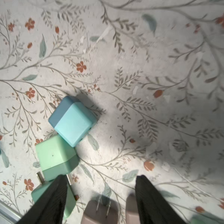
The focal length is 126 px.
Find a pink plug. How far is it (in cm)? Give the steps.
Position in the image: (99, 211)
Edges: (84, 209), (115, 209)
Apparent size = 115 - 84 = 31 px
Physical size ~ 4.0 cm
Depth = focal length * physical size / apparent size = 126 * 4.0 / 31 = 16.3 cm
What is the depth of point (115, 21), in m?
0.16
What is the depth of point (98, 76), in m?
0.17
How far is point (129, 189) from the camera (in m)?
0.16
